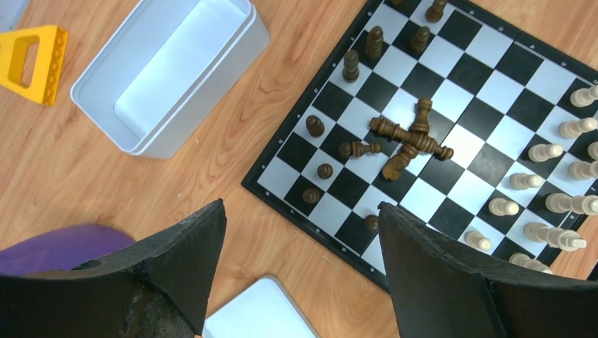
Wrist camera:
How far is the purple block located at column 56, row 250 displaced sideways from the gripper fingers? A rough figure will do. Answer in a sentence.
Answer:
Compared with the fingertips, the purple block located at column 56, row 250 sits off to the side by 0.23 metres left.
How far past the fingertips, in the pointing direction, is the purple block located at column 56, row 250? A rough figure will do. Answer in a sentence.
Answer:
The remaining forward travel before the fingers are even with the purple block located at column 56, row 250 is 0.04 metres.
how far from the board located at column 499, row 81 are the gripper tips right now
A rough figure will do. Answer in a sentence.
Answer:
The separation between the fingertips and the board located at column 499, row 81 measures 0.26 metres.
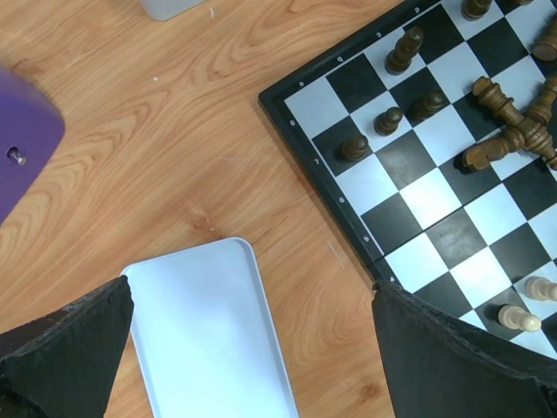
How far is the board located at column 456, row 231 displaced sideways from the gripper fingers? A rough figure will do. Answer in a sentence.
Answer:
Compared with the fingertips, the board located at column 456, row 231 sits off to the side by 0.14 metres right.
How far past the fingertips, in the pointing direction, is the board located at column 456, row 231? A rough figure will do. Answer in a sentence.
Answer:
The remaining forward travel before the fingers are even with the board located at column 456, row 231 is 0.11 metres.
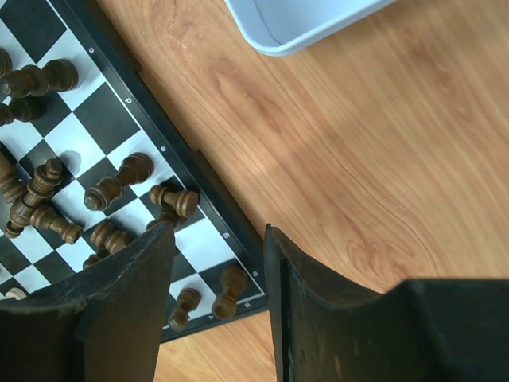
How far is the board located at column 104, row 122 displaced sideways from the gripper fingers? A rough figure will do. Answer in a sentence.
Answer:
Compared with the fingertips, the board located at column 104, row 122 sits off to the side by 0.07 metres left.
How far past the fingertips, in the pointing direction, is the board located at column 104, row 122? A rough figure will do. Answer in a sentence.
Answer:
The remaining forward travel before the fingers are even with the board located at column 104, row 122 is 0.07 metres.
